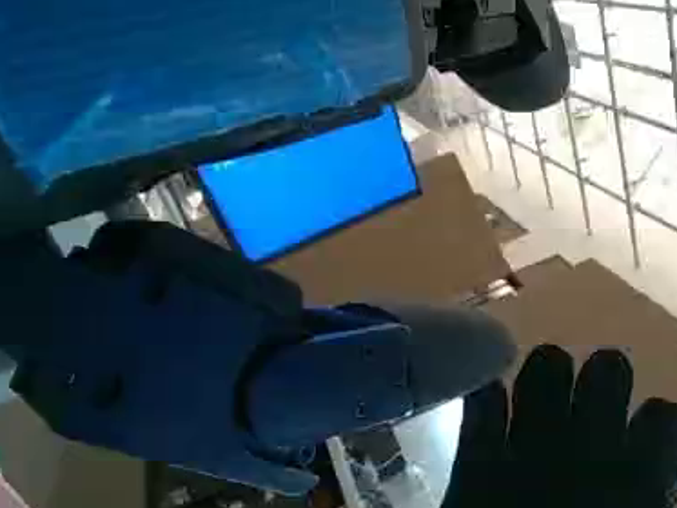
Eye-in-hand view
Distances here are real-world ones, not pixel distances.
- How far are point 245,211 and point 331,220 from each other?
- around 16 cm
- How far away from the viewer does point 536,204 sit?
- around 483 cm
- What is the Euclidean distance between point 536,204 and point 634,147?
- around 115 cm
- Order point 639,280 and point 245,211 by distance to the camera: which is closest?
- point 245,211
